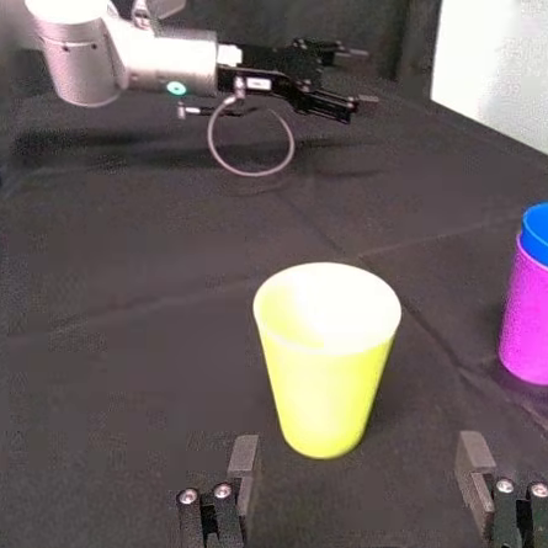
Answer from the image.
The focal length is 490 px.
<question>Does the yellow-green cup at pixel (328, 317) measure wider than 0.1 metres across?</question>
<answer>No.</answer>
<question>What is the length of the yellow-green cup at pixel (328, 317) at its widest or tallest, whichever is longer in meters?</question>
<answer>Around 0.092 metres.</answer>
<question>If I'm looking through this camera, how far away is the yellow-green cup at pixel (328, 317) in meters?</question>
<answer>Around 0.242 metres.</answer>
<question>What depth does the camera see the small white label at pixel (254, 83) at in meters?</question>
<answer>Around 0.442 metres.</answer>
